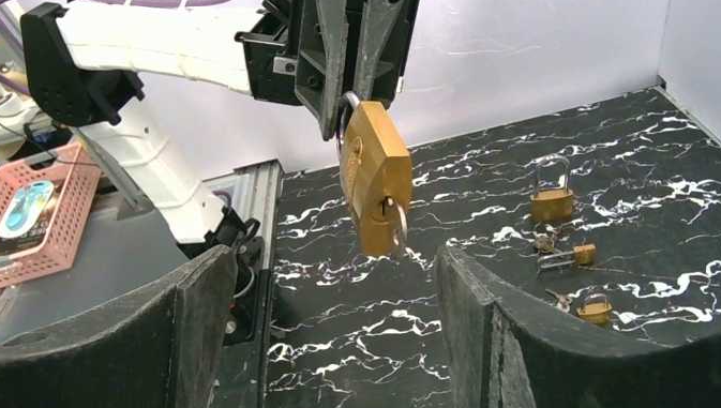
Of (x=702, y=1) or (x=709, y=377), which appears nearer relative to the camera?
(x=709, y=377)

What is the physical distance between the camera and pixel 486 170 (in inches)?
30.56

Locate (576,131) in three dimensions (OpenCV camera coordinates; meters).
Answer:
(0.369, -0.125, 0.791)

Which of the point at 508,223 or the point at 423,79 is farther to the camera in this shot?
the point at 423,79

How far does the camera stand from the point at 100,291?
0.798 metres

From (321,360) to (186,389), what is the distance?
1.699ft

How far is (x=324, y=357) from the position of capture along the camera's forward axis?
1.968ft

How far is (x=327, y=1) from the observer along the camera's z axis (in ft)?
0.749

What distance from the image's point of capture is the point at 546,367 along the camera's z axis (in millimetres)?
64

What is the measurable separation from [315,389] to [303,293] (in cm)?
15.0

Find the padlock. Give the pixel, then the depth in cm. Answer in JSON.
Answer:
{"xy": [374, 179], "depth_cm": 15.9}

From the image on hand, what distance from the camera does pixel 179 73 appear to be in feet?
1.351

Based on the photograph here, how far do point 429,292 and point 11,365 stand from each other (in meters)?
0.604

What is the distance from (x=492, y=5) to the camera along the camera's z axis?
756 millimetres

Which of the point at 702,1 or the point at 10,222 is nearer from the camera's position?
the point at 702,1

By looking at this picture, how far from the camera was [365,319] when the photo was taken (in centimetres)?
62.5

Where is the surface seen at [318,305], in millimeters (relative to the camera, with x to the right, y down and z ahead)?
(-59, 144, 662)

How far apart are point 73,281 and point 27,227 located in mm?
170
